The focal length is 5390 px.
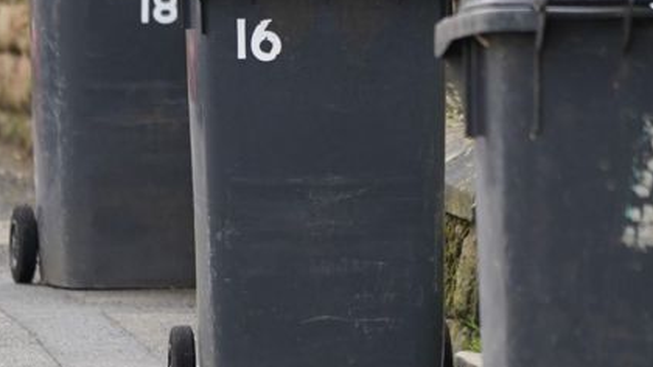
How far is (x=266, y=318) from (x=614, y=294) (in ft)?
15.3

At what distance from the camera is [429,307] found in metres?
14.4

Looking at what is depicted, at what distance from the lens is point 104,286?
1977 centimetres

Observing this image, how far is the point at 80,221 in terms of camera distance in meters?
19.7

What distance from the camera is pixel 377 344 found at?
47.1 feet

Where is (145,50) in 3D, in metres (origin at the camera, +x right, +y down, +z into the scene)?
(-0.66, -0.48, 19.52)

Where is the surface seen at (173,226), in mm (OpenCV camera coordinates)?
(-559, 156, 19683)

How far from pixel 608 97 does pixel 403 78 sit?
4481mm

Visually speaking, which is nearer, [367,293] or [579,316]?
[579,316]

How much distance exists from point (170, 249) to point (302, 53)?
555 cm

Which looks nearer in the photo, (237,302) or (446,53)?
(446,53)

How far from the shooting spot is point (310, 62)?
46.5ft

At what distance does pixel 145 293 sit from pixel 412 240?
220 inches

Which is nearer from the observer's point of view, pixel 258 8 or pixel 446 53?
pixel 446 53

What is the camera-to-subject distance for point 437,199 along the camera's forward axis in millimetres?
14347

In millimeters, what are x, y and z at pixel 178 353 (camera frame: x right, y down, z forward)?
(-402, 461, 14578)

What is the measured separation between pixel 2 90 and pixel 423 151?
1619cm

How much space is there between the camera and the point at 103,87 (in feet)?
64.0

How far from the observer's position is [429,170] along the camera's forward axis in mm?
14301

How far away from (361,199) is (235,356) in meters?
0.54

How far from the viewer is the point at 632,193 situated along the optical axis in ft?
31.7
